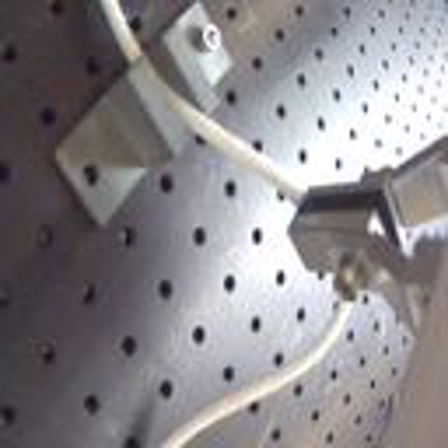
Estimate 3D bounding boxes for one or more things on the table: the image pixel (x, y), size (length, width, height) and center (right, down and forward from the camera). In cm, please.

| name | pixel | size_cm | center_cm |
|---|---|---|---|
| metal bracket | [134, 127] | [3.7, 2.9, 2.8] | [-3.9, -2.1, 13.1] |

